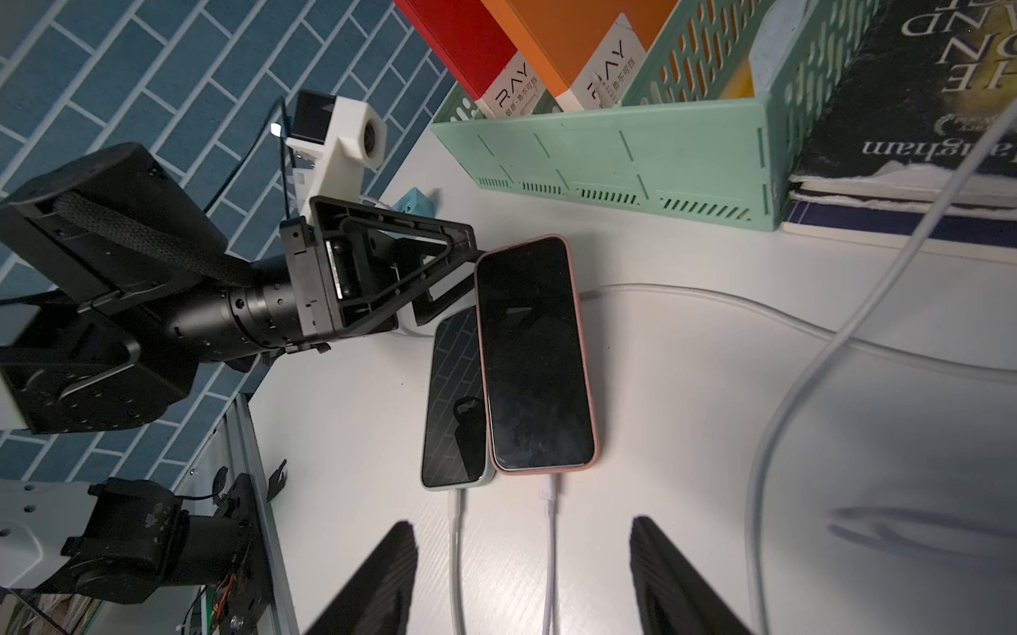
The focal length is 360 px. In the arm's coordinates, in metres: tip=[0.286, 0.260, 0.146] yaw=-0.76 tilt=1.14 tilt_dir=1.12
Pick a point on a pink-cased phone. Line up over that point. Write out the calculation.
Pink-cased phone: at (534, 357)
Spot straight below the gripper: (652, 553)
Error right in the picture: about -0.044 m
Error up in the picture: about 0.103 m
Picture right, in the arm's axes = (cos(yaw), sin(yaw)) = (cos(-0.76), sin(-0.76)) = (0.725, -0.689)
Picture up, in the arm's axes = (-sin(yaw), cos(yaw)) = (0.689, 0.725)
Move = error right * picture right + error up * picture up = -0.044 * (0.725, -0.689) + 0.103 * (0.689, 0.725) = (0.039, 0.105) m
Target = tip + move = (0.286, 0.260) + (0.039, 0.105) = (0.325, 0.365) m
Distance to move = sqrt(0.039^2 + 0.105^2) = 0.112 m
Lined up already (within 0.02 m)? 0.112 >= 0.02, so no
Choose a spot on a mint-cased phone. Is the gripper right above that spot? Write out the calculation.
Mint-cased phone: at (454, 401)
Spot straight below the gripper: (652, 553)
Error right in the picture: about -0.137 m
Error up in the picture: about 0.104 m
Picture right, in the arm's axes = (cos(yaw), sin(yaw)) = (cos(-0.76), sin(-0.76)) = (0.725, -0.689)
Picture up, in the arm's axes = (-sin(yaw), cos(yaw)) = (0.689, 0.725)
Move = error right * picture right + error up * picture up = -0.137 * (0.725, -0.689) + 0.104 * (0.689, 0.725) = (-0.028, 0.170) m
Target = tip + move = (0.286, 0.260) + (-0.028, 0.170) = (0.258, 0.430) m
Distance to move = sqrt((-0.028)^2 + 0.170^2) = 0.172 m
Lined up (within 0.02 m)? 0.172 >= 0.02, so no
